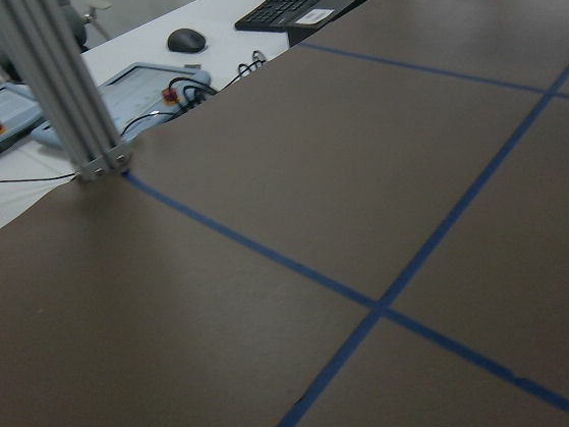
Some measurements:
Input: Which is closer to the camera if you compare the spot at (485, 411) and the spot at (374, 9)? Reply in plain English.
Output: I'd say the spot at (485, 411).
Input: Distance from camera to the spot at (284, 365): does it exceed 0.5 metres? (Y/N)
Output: N
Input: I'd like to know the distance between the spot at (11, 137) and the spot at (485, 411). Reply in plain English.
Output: Best guess: 0.829 metres.
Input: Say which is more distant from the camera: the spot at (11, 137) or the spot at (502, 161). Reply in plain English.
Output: It would be the spot at (11, 137).
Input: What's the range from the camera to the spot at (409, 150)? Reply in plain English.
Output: The camera is 0.526 metres from the spot at (409, 150).
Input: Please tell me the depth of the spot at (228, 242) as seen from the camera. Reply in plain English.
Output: Depth: 0.458 metres.
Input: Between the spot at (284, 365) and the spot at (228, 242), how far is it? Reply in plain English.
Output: Best guess: 0.149 metres.
